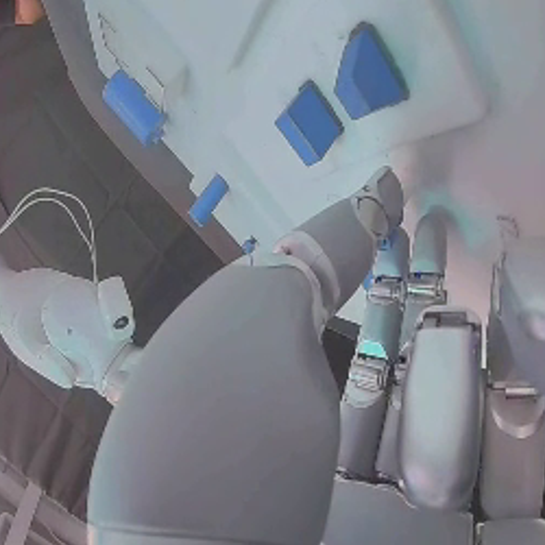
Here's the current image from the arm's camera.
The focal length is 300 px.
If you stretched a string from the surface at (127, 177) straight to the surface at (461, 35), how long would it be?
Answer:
1369 mm
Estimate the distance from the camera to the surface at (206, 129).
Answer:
236 mm
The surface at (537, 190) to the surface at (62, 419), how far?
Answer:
1552 mm
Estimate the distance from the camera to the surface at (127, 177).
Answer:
1215 mm
